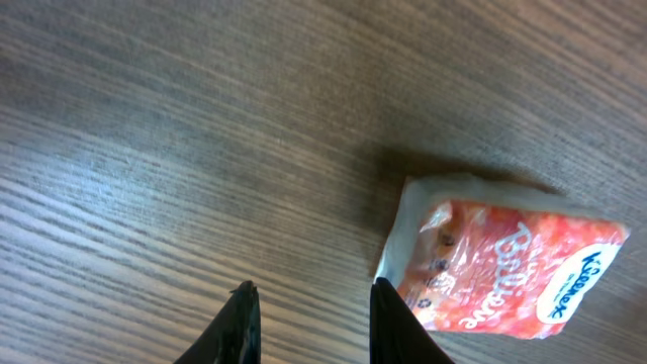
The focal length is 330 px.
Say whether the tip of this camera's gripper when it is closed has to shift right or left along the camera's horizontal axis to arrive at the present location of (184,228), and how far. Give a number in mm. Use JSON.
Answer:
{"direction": "left", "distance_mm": 53}

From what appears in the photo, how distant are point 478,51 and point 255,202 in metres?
0.096

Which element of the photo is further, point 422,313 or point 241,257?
point 241,257

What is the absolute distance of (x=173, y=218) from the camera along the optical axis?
0.125m

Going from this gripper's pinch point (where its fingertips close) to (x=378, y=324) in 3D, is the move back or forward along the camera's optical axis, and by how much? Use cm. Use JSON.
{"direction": "back", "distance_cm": 2.4}

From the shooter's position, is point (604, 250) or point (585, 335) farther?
point (585, 335)

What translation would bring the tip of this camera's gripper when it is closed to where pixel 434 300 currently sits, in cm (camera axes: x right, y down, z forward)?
(3.8, 0.6, 1.5)

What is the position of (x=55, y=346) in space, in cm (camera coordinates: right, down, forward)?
(-12.0, 7.3, 14.4)

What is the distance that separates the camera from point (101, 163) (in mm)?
116

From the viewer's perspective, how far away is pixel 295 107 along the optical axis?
113mm

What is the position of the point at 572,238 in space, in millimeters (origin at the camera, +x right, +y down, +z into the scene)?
(80, 18, 105)

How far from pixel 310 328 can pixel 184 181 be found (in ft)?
0.283

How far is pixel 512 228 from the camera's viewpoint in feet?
0.335

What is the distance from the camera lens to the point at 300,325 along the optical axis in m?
0.149

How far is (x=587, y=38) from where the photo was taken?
11.3cm

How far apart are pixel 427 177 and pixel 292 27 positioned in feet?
0.232

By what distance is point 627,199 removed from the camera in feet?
0.452

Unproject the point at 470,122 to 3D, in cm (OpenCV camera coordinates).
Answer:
(5.4, -2.2, 12.0)

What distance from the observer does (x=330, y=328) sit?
0.495 ft

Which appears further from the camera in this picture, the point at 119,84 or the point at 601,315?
the point at 601,315

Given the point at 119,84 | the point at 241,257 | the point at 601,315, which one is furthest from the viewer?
the point at 601,315

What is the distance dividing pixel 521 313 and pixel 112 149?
0.155 meters

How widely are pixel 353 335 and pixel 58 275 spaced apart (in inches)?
5.03

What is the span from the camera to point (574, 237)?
10.5 cm

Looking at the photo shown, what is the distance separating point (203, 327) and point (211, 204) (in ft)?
0.200

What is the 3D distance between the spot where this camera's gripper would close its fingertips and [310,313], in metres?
0.058

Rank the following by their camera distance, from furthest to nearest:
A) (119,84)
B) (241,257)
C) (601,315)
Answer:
(601,315) > (241,257) > (119,84)
